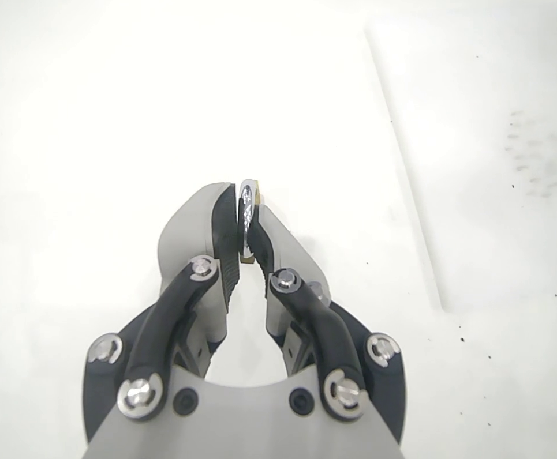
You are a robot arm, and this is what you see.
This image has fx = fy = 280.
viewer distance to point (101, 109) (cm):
17.7
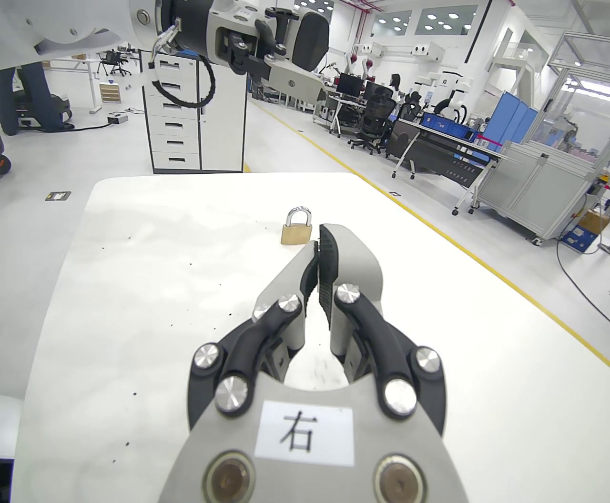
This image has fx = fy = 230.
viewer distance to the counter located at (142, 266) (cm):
27.2
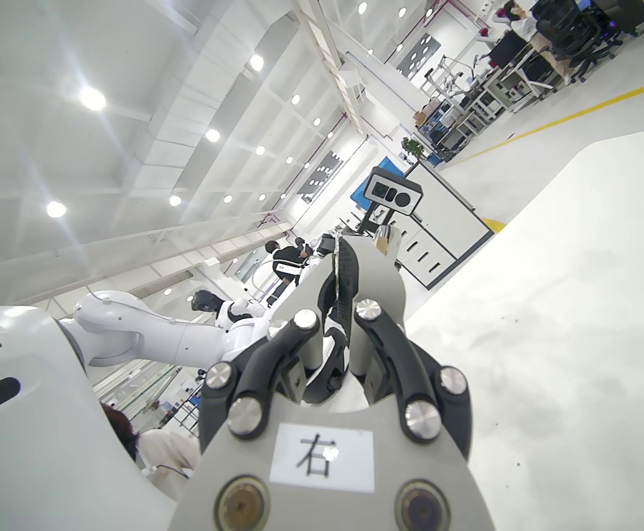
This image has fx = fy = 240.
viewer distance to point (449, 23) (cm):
526.9
